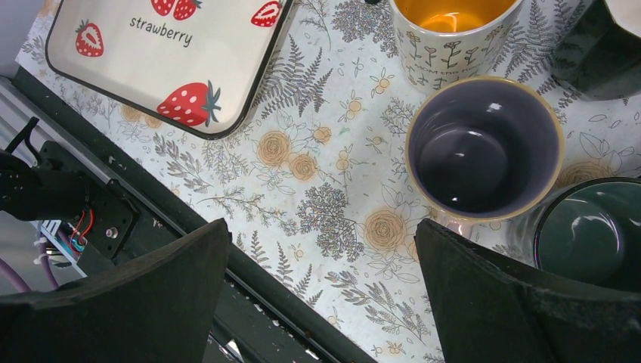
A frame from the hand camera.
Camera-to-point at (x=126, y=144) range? Maybe 16.6 inches.
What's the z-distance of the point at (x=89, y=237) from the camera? It's 16.5 inches away.
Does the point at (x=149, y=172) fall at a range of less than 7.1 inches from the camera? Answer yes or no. no
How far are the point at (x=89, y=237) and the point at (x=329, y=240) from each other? About 12.7 inches, straight-line.
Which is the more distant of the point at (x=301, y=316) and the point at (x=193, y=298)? That would be the point at (x=301, y=316).
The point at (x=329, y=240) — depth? The camera is 13.1 inches from the point at (x=329, y=240).
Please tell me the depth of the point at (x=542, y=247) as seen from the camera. The depth is 10.6 inches.
